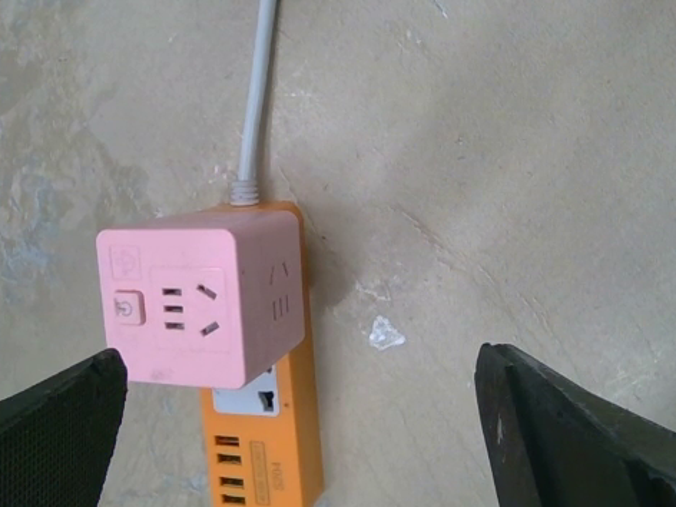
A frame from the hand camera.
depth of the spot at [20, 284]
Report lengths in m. ~0.358 m
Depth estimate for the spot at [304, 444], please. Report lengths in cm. ~29.7 cm
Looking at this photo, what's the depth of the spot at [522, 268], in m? ~0.273 m
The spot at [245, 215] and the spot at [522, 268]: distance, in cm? ~12.4 cm
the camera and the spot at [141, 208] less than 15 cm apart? No
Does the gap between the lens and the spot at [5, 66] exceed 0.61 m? No
